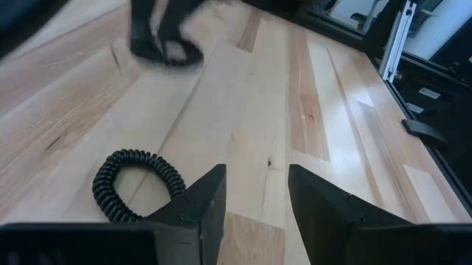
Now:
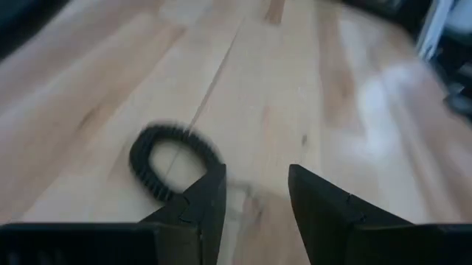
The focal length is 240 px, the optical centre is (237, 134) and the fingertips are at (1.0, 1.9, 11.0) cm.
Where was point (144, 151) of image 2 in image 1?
[110, 176]
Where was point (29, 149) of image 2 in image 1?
out of view
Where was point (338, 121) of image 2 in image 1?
[303, 144]
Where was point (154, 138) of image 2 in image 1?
[121, 162]
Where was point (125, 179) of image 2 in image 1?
[88, 206]
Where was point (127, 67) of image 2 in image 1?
[97, 94]
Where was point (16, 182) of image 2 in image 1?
out of view
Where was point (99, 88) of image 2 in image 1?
[67, 115]
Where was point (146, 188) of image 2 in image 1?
[107, 216]
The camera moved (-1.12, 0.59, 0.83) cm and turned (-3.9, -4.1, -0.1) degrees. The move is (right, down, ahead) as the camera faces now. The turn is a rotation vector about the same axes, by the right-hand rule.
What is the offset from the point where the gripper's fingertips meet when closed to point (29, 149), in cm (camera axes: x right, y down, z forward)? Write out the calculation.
In image 1: out of view, so can't triangulate
Estimated depth ≈ 11.7 cm
Right of the camera ≈ -10.3 cm
Down from the camera ≈ 0.7 cm
From the fingertips = (right, down, depth) - fingertips = (-10.3, 0.7, 11.7) - (1.0, 1.9, 11.0) = (-11.3, -1.2, 0.7) cm
Between the fingers? no
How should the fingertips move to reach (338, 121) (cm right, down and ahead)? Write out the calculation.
In image 1: (303, 144)
Lens distortion: small
Without the rotation = (303, 144) rotated by (3.9, 4.1, 0.1) degrees = (322, 128)
Shift in x = 322 - 338 = -16 px
Pixels from centre = 322 - 237 = 85 px
Depth = (focal length * move right - pixels from centre * move ahead) / shift = (240 * (-1.12) - 85 * 0.83) / (-16) = (-268.8 - 70.55) / (-16) = -339.35 / (-16) = 21.2 cm
Right of the camera = (x - centre x) * depth / focal length = (338 - 237) * 21.2 / 240 = 8.9 cm
Down from the camera = (y - centre y) * depth / focal length = (121 - 134) * 21.2 / 240 = -1.1 cm
From the fingertips = (right, down, depth) - fingertips = (8.9, -1.1, 21.2) - (1.0, 1.9, 11.0) = (7.9, -3.0, 10.2) cm
Between the fingers? no
